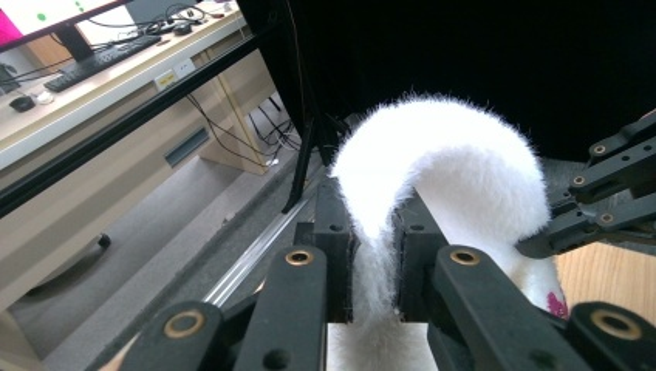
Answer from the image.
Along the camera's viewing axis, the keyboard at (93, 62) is 49.4 inches out.
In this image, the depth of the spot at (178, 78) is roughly 49.1 inches.
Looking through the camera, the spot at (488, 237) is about 7.2 inches away.
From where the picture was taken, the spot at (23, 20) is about 45.5 inches away.
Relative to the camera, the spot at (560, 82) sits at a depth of 40.2 inches.
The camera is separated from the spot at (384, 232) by 3.5 inches.
